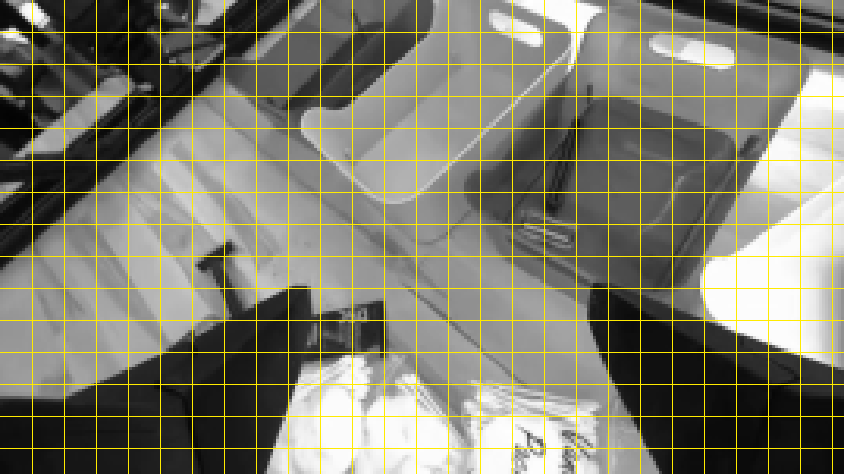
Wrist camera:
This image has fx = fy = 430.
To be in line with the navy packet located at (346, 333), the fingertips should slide 0.067 m left.
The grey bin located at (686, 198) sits 0.282 m from the gripper's fingertips.
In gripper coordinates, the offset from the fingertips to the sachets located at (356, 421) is 0.052 m left, 0.161 m down and 0.127 m forward.
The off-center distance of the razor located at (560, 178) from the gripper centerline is 0.101 m right.
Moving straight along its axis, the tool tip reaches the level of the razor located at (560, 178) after 0.239 m.
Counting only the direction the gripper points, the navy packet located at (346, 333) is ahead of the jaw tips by 0.187 m.
